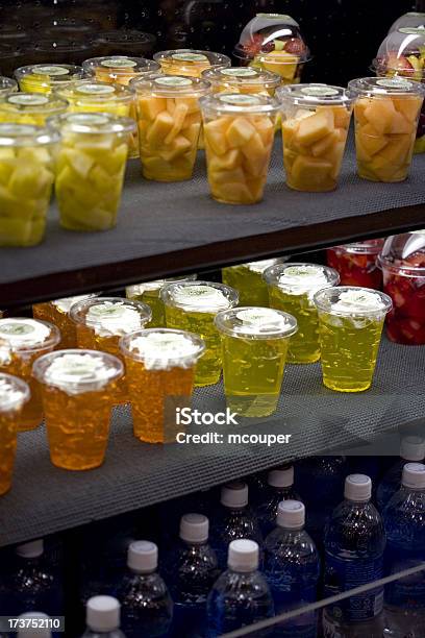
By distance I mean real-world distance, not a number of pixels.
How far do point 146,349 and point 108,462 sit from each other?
20 centimetres

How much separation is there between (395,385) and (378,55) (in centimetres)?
71

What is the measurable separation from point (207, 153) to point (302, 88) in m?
0.23

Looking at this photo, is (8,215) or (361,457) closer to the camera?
(8,215)

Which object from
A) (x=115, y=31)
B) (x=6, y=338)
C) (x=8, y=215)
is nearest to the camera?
(x=8, y=215)

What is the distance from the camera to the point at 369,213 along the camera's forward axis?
2.86 meters

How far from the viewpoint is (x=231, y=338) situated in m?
3.00

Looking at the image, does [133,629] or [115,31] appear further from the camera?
[115,31]

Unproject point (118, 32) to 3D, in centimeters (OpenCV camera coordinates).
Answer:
(-20, -60, 351)

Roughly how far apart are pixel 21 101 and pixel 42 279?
0.43 m

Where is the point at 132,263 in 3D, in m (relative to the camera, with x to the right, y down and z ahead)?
(-0.12, -0.08, 2.45)

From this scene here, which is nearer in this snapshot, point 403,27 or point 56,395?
point 56,395

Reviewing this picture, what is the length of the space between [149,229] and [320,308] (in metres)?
0.68

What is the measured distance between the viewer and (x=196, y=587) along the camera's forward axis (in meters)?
3.08

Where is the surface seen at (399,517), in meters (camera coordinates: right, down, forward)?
(0.40, 0.42, 3.53)

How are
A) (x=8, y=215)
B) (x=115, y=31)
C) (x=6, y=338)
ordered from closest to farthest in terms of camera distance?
(x=8, y=215), (x=6, y=338), (x=115, y=31)

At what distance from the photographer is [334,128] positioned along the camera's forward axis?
2931 millimetres

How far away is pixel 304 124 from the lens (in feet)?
9.55

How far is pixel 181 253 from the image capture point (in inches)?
99.6

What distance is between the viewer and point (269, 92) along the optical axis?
10.4 ft

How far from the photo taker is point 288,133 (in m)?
2.96

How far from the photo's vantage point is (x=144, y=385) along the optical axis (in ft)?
9.36

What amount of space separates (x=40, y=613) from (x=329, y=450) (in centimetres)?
62
